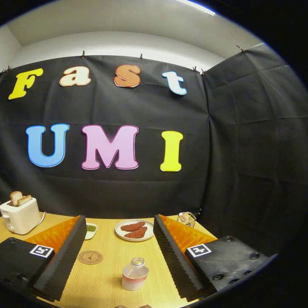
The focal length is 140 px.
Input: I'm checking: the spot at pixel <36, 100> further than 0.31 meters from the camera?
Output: yes
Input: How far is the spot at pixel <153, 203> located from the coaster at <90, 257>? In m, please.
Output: As the crow flies, the spot at pixel <153, 203> to the coaster at <90, 257> is 0.584 meters.
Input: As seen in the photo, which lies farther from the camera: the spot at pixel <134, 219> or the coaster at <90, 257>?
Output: From the camera's viewpoint, the farther of the spot at pixel <134, 219> and the coaster at <90, 257> is the spot at pixel <134, 219>.
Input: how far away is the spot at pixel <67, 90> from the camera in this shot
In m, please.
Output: From where the picture was taken, the spot at pixel <67, 90> is about 0.717 meters away.
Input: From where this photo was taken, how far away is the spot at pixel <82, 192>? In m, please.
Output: Measured from the camera, the spot at pixel <82, 192> is 0.727 meters away.
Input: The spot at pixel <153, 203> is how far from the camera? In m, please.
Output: Looking through the camera, the spot at pixel <153, 203> is about 0.858 meters away.
